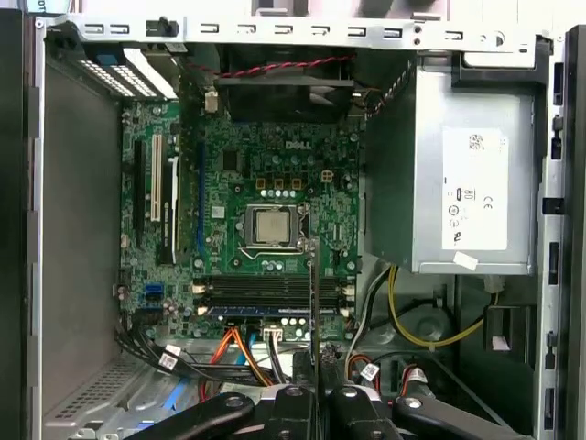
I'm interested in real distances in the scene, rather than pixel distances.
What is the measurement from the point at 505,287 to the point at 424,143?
0.133 meters

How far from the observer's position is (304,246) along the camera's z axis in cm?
36.9

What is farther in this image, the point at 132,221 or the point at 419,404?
the point at 132,221

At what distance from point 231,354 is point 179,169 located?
17.8 cm

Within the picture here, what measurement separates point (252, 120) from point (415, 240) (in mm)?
169

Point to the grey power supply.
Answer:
(466, 119)

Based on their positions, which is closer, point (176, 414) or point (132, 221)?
point (176, 414)

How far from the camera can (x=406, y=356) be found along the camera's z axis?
1.236 feet

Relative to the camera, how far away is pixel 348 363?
35.8 centimetres

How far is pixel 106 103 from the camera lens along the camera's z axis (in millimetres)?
345

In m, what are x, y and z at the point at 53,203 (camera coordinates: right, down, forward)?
(-0.176, -0.016, 0.265)

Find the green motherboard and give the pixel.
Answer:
[275, 164]

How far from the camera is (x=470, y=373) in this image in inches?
13.24

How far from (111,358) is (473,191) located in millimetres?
356

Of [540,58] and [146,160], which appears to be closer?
[540,58]

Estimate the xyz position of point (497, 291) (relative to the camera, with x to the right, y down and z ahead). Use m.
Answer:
(0.166, 0.053, 0.291)

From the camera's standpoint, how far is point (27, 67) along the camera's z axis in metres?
0.216

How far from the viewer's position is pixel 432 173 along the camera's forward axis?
0.763ft

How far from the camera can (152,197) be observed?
0.358 m

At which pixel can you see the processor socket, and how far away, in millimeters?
[273,225], 366 millimeters
